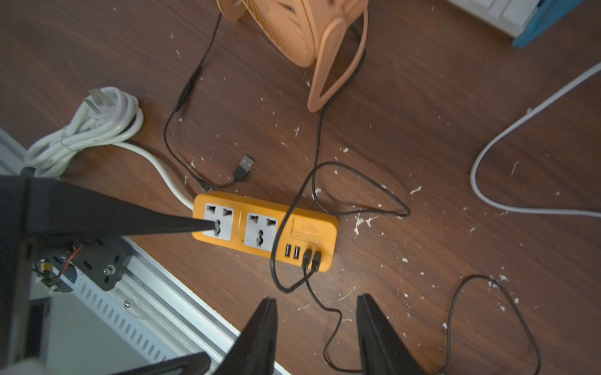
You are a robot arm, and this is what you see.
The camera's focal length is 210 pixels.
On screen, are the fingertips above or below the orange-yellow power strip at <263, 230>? below
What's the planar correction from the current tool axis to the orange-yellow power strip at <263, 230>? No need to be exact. 0.05 metres left, 0.05 metres down
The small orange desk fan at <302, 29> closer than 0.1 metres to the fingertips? no
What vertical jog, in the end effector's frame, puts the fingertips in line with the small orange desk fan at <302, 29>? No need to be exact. 0.11 metres up
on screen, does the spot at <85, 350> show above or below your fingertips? below
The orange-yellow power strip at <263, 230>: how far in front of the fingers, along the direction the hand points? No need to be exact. 0.12 metres
